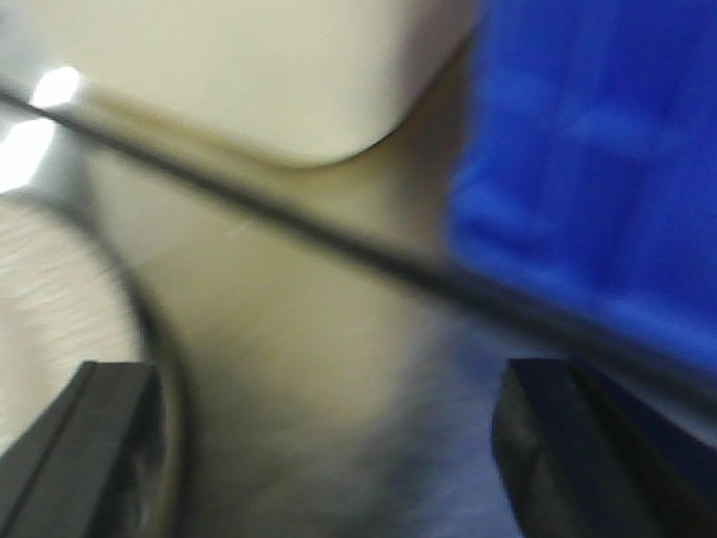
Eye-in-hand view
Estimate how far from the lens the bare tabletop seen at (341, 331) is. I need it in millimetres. Around 287 millimetres
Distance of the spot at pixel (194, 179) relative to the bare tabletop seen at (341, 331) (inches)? Around 5 inches
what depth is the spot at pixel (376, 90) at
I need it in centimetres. Around 31 centimetres
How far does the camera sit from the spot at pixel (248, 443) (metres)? Around 0.26 metres
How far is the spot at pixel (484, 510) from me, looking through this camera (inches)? Around 9 inches
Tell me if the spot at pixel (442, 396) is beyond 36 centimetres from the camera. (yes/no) No
